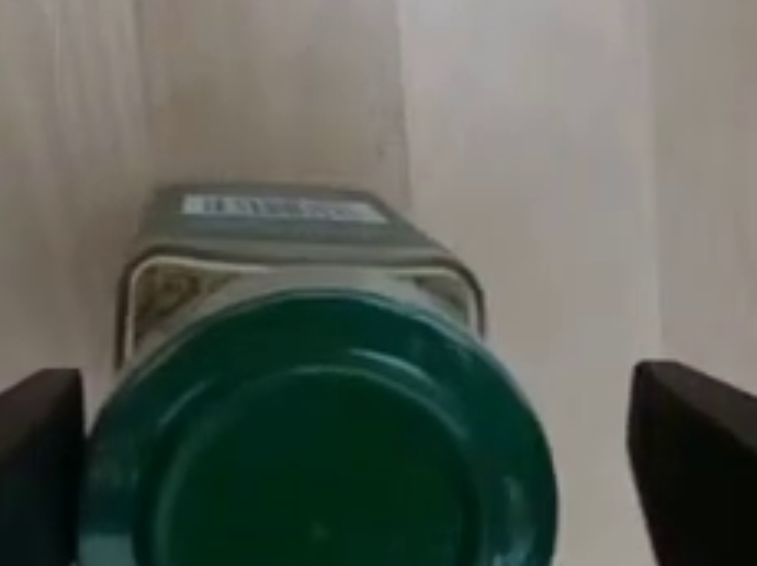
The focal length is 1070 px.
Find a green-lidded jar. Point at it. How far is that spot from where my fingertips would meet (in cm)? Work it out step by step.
Where the fingertips would meet: pixel (357, 406), depth ≈ 10.9 cm
Green-lidded jar: pixel (317, 524), depth ≈ 9.6 cm
Ahead = object depth - fingertip depth = 9.6 - 10.9 = -1.3 cm
Right of the fingertips ≈ -0.5 cm
Down from the fingertips ≈ 0.9 cm
Total distance = √(ahead² + right² + down²) = √((-1.3)² + (-0.5)² + 0.9²) = 1.7 cm
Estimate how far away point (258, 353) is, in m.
0.095
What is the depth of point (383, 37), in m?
0.197
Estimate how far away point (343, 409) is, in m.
0.095
